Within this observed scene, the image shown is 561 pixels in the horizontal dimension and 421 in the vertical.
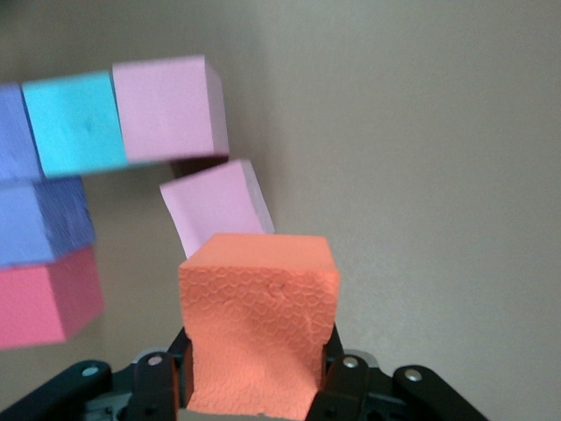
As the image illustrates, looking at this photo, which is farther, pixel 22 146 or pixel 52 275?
pixel 52 275

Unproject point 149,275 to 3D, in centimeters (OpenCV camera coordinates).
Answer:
(-12.0, 5.5, 30.2)

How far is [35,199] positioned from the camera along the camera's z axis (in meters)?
0.233

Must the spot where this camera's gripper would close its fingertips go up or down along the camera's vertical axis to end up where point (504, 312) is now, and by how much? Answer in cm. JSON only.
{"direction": "down", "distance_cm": 2.6}

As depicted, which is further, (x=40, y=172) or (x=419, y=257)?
(x=419, y=257)

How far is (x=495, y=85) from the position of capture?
0.884 feet

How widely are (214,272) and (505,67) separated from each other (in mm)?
283

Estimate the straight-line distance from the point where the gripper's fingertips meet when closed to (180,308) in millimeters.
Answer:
167

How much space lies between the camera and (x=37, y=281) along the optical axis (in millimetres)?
243

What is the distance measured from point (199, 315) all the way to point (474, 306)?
10.73 inches

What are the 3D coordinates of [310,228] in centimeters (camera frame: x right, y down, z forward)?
(2.4, 1.2, 29.2)

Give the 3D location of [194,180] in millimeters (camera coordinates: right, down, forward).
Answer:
(-60, -23, 229)

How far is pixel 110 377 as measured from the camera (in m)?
0.108

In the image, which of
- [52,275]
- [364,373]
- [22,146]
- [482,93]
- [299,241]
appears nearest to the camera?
[364,373]

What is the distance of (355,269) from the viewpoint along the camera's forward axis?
29.8 cm

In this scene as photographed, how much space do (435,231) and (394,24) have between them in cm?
17.1

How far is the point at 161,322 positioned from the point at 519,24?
0.387 metres

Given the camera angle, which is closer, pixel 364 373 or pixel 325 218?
pixel 364 373

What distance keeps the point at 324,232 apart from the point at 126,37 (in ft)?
0.741

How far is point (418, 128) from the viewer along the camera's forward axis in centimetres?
27.6

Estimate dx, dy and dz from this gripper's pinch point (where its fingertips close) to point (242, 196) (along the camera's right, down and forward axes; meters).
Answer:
(-0.017, -0.074, 0.066)

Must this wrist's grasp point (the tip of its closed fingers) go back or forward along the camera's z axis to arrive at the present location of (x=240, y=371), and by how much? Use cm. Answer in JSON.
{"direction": "back", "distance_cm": 3.5}

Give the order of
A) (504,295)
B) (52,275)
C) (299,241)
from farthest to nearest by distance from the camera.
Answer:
(504,295) > (52,275) > (299,241)

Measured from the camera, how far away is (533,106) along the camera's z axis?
272mm

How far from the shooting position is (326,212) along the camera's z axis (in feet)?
0.950

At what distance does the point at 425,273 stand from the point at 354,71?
0.181 meters

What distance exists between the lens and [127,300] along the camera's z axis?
307mm
